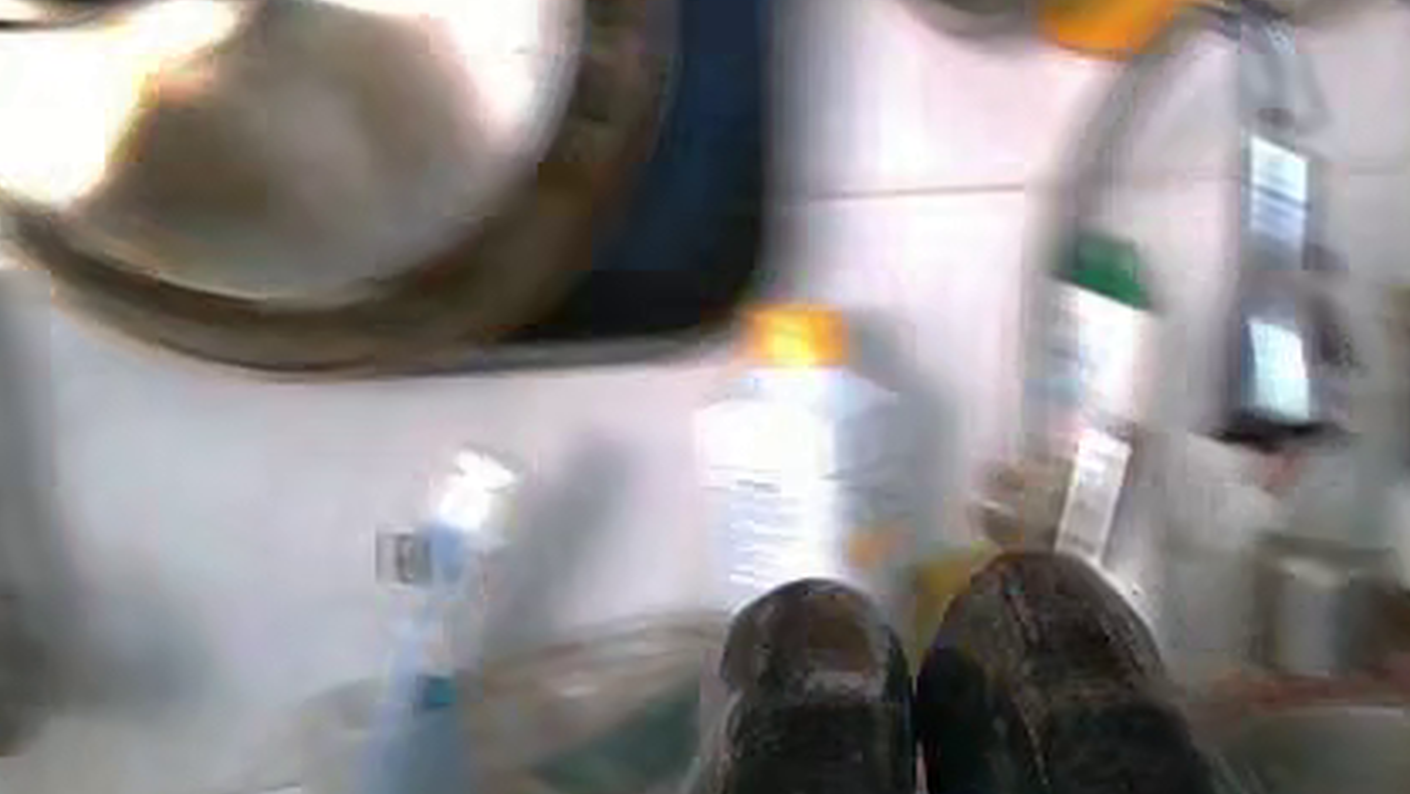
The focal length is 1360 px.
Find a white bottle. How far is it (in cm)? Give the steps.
Pixel: (803, 440)
Edges: (698, 459), (911, 459)
Apparent span = 911 − 698 = 213 px
Real span ≈ 9.6 cm
Depth = focal length × real span ÷ apparent span = 1360 × 9.6 ÷ 213 = 61.3 cm
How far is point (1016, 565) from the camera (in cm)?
9.8
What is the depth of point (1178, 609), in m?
0.737
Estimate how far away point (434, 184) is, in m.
0.498
